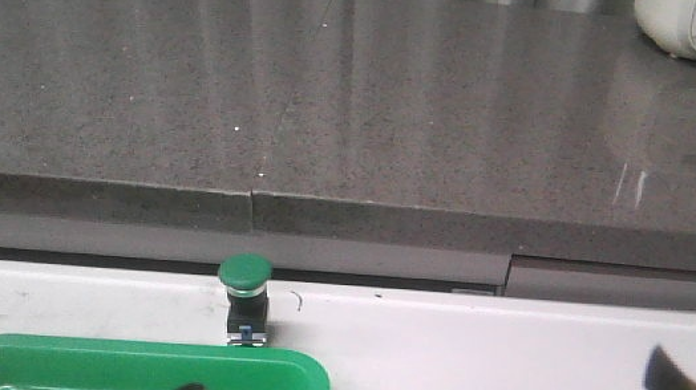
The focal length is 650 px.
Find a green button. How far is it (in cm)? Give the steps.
Position in the image: (243, 272)
Edges: (218, 272), (270, 272)
Apparent span = 270 - 218 = 52 px
Actual span ≈ 3.7 cm
Depth = focal length × actual span / apparent span = 650 × 3.7 / 52 = 46.2 cm
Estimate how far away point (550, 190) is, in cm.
59.1
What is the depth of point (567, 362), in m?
0.547
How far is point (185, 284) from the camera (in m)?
0.575
